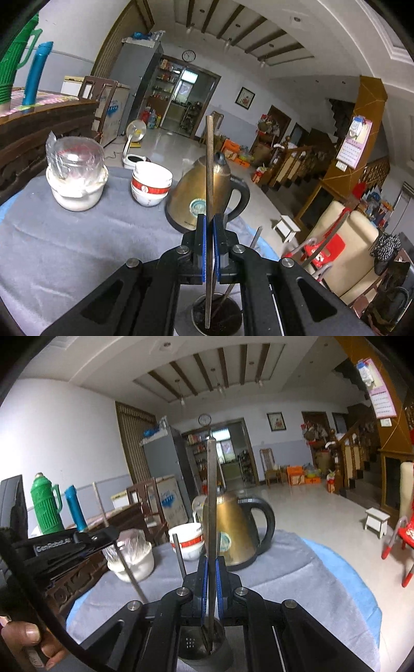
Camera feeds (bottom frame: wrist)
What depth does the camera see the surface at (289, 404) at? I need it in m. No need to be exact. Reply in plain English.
The z-distance from the camera to the surface at (289, 404) is 3.34 m.

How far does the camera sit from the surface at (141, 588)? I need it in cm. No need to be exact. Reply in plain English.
The surface at (141, 588) lies at roughly 44 cm from the camera.

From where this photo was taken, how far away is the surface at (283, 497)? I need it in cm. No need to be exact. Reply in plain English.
Along the camera's viewing axis, the surface at (283, 497) is 286 cm out.

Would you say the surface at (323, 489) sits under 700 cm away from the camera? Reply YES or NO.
YES

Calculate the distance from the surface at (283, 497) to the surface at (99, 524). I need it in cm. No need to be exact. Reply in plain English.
distance from the surface at (283, 497) to the surface at (99, 524) is roughly 301 cm

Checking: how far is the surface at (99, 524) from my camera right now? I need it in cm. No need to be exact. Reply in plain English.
The estimated depth of the surface at (99, 524) from the camera is 60 cm.

